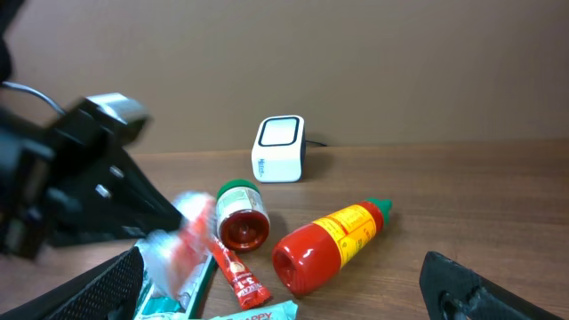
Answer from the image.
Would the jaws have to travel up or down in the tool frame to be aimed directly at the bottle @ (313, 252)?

Down

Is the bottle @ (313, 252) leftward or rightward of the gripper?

Right

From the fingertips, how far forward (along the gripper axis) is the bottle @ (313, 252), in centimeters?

14.3 centimetres

